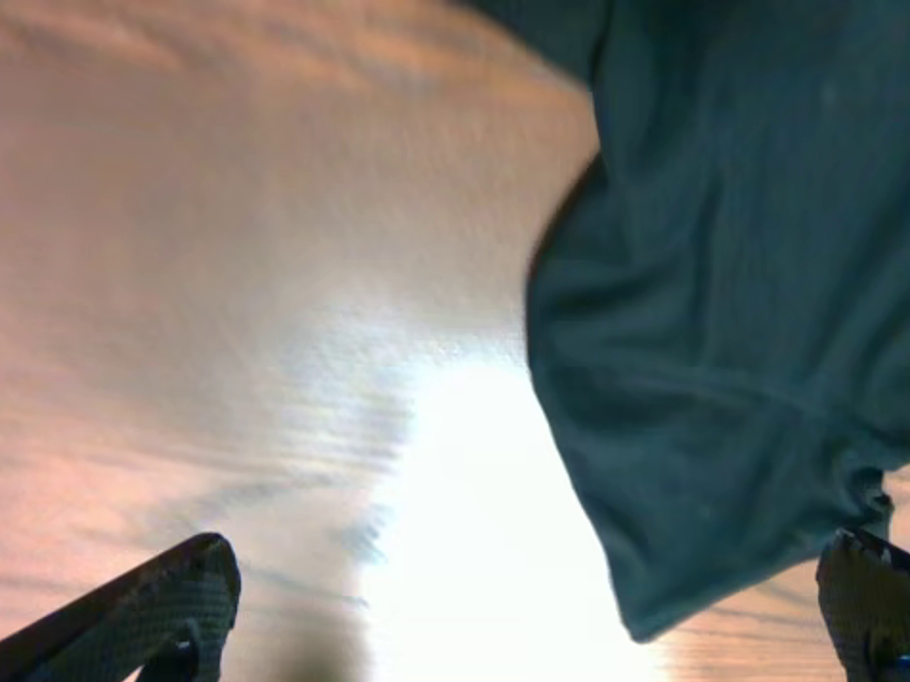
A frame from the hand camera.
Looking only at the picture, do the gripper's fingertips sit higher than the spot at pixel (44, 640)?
yes
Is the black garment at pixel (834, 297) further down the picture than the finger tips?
no
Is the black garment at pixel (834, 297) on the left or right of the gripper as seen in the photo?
right
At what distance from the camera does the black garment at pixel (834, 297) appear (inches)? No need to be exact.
12
